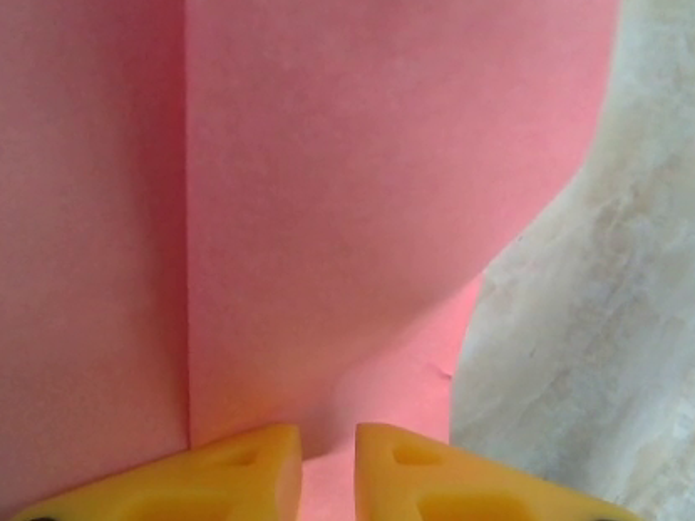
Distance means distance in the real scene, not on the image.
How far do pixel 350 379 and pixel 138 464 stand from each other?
3.3 cm

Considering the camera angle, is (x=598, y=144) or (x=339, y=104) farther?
(x=598, y=144)

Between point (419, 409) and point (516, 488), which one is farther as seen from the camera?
point (419, 409)

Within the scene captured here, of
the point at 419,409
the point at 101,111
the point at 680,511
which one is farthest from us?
the point at 680,511

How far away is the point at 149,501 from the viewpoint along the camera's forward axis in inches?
2.78

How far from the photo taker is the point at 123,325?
0.069 meters

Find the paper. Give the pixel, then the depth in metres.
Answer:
(379, 56), 0.079 metres

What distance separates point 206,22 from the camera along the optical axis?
0.205 feet

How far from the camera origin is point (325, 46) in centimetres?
7.3

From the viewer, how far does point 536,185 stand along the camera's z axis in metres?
0.115

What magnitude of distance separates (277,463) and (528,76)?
0.067m

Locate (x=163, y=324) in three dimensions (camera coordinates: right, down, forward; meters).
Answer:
(-0.020, 0.007, 0.072)

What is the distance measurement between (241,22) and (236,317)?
0.034 meters

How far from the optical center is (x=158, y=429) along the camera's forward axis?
0.254ft

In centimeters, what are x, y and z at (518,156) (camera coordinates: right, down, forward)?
(2.8, -1.7, 10.7)

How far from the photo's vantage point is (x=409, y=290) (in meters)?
0.099

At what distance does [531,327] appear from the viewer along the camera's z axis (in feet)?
0.439

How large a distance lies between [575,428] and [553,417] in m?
0.016
